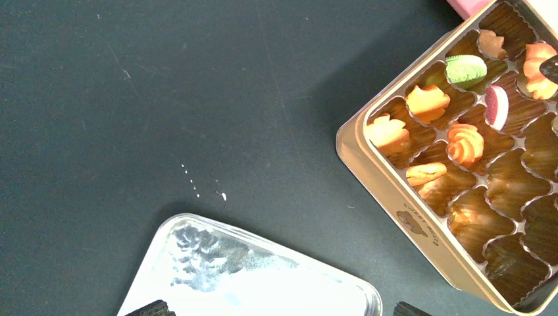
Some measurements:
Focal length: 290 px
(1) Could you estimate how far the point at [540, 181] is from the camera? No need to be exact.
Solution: about 8 in
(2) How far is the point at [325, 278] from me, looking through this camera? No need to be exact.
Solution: about 9 in
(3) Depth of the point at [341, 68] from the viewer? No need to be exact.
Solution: about 10 in
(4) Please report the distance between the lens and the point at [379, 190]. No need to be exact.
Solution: about 9 in
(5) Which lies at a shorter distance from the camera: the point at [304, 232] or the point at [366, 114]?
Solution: the point at [366, 114]
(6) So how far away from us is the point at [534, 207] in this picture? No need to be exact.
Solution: about 8 in
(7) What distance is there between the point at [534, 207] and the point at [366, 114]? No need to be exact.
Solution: about 6 in
